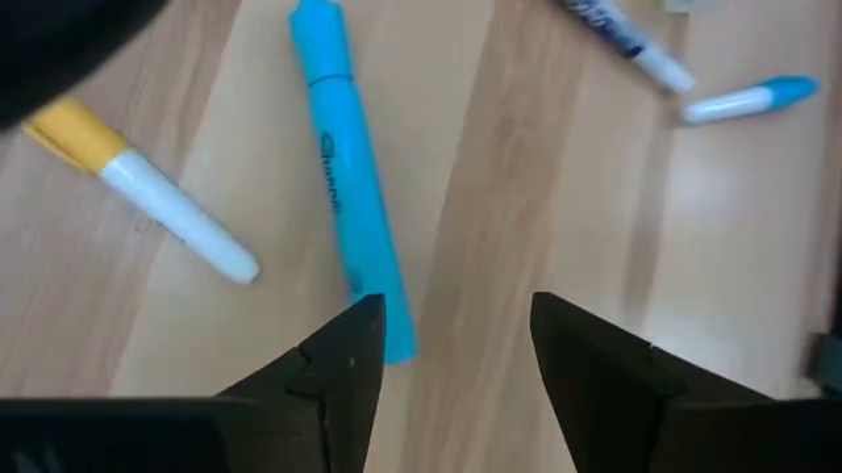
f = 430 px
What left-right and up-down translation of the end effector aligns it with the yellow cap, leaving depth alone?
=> left: 10.5 centimeters / up: 4.3 centimeters
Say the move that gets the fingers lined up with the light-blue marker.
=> left: 3.5 centimeters / up: 3.0 centimeters
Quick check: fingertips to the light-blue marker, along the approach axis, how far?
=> about 3.8 centimeters
